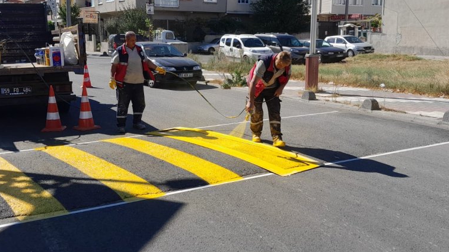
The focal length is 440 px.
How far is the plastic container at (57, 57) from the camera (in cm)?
877.3
